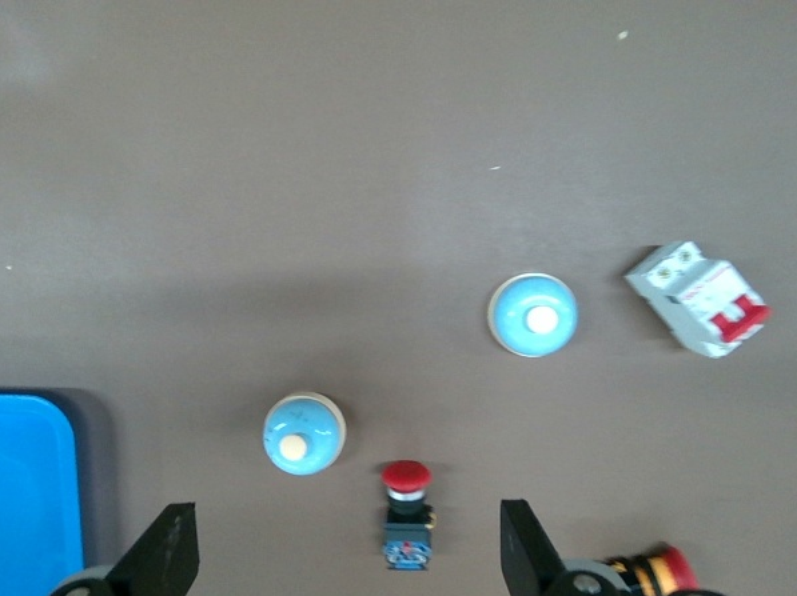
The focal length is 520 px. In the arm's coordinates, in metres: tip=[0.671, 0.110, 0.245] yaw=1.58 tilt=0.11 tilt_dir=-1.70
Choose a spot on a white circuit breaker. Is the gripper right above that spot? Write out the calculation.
White circuit breaker: at (697, 294)
Going straight down, the gripper lands at: (400, 365)
Gap right in the image ~ 0.194 m
Gap up in the image ~ 0.057 m
Image right, in the arm's axes = (cos(yaw), sin(yaw)) = (cos(1.58), sin(1.58)) = (-0.009, 1.000)
Image up, in the arm's axes = (-sin(yaw), cos(yaw)) = (-1.000, -0.009)
Move = gap right * image right + gap up * image up = 0.194 * (-0.009, 1.000) + 0.057 * (-1.000, -0.009) = (-0.059, 0.193) m
Target = tip + move = (0.671, 0.110) + (-0.059, 0.193) = (0.612, 0.303) m
Distance to move = sqrt((-0.059)**2 + 0.193**2) = 0.202 m
Lined up (within 0.02 m)? 0.202 >= 0.02, so no
